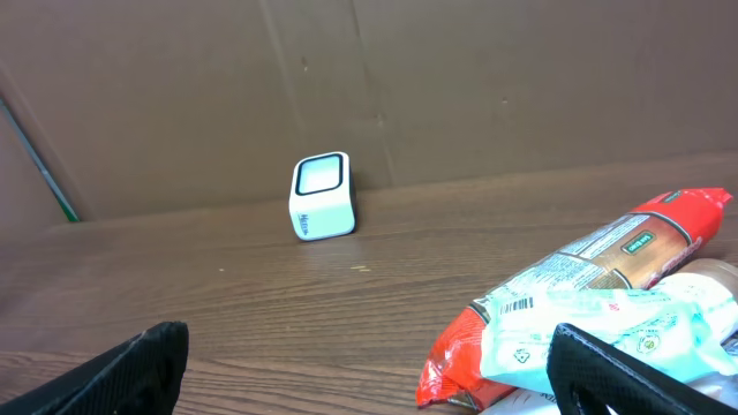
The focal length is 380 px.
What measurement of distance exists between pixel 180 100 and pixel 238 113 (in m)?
0.12

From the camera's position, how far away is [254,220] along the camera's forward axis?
2.162 ft

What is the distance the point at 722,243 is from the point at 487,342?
0.28 m

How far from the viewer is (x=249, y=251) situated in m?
0.56

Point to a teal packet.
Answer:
(600,329)

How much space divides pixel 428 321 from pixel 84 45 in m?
0.80

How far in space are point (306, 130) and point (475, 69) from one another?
29.7 centimetres

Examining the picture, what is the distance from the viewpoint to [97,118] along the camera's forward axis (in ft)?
2.56

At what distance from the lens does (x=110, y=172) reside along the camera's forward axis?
846 millimetres

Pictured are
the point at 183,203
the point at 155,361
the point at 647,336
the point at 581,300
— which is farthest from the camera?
the point at 183,203

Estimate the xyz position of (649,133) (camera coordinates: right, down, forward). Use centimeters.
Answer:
(39.8, -10.2, 51.9)

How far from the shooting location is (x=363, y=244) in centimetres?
50.0

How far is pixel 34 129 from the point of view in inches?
33.47

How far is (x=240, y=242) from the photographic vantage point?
1.951 ft

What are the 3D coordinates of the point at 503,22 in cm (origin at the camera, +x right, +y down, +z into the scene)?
(18.6, -24.8, 50.3)

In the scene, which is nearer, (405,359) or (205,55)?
(405,359)

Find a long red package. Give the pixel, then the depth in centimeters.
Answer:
(600, 259), 29.0 centimeters

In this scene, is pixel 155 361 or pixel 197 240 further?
pixel 197 240

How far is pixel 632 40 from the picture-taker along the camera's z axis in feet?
1.56
